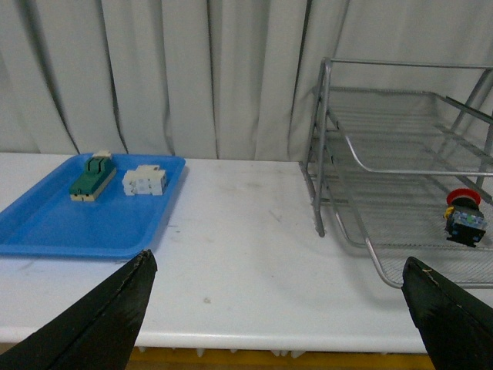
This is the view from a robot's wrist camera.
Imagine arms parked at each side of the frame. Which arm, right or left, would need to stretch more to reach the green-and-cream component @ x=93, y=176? right
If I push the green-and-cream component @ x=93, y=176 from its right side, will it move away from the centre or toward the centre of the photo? away from the centre
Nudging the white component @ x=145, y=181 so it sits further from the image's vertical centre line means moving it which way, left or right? left
